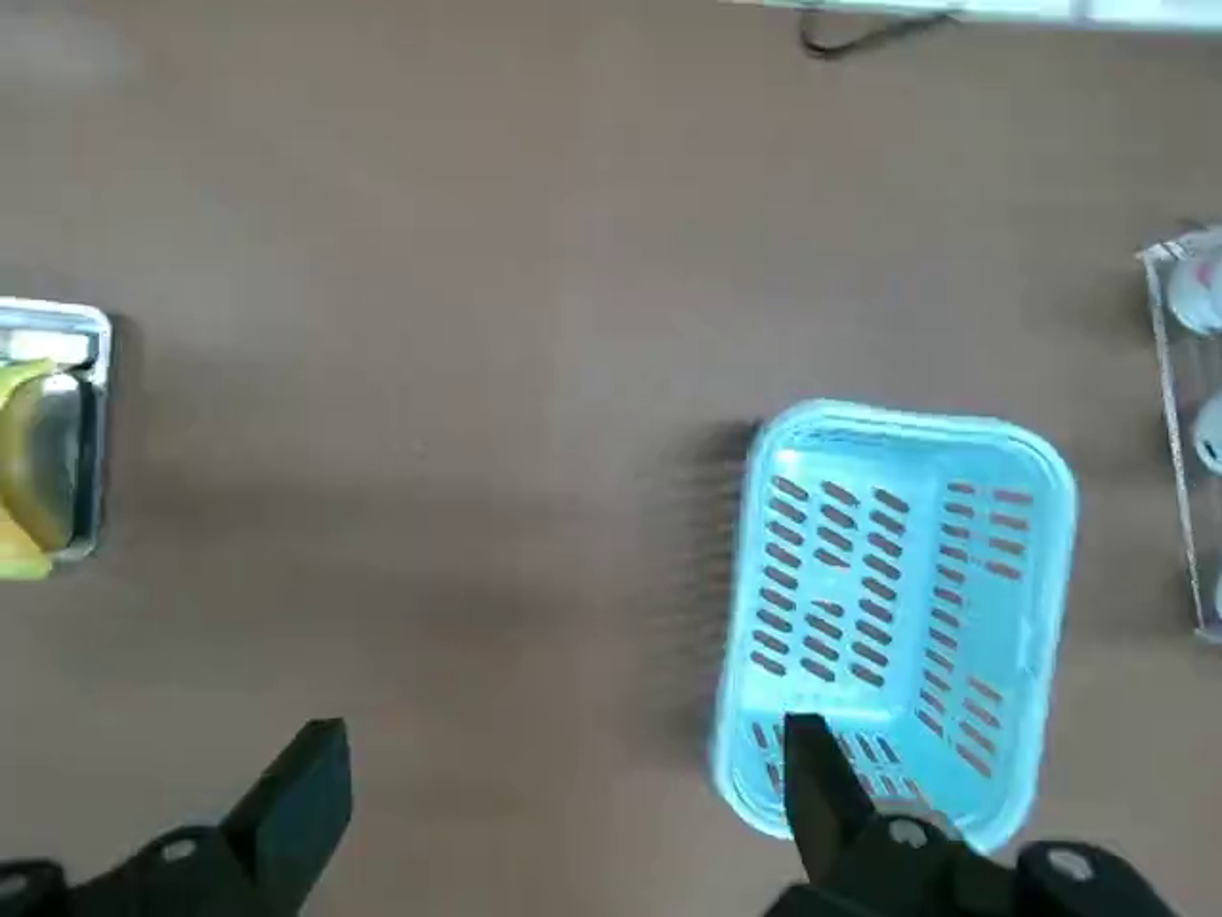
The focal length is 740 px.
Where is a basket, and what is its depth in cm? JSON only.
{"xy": [886, 610], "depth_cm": 60.6}
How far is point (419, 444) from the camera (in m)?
0.610
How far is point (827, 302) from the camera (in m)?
0.601
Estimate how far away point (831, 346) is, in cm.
60.2
